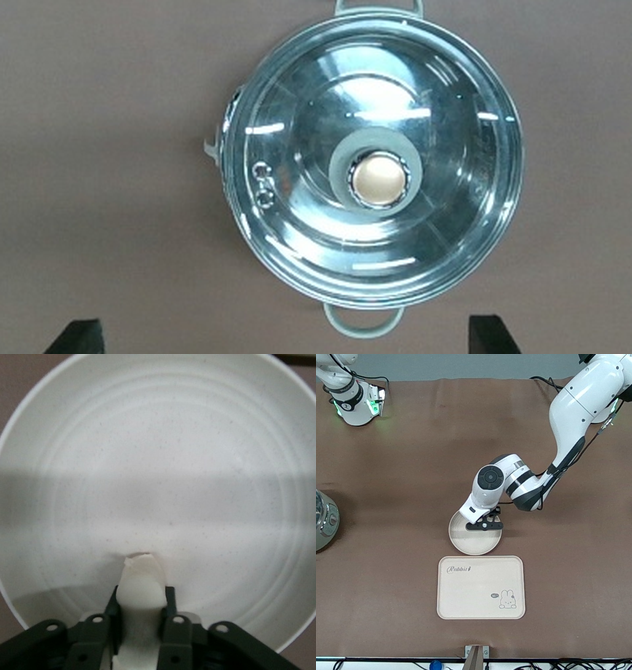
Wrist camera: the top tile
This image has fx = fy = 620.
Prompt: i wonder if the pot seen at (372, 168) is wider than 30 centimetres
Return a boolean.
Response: False

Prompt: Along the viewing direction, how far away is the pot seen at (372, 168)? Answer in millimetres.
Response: 448 millimetres.

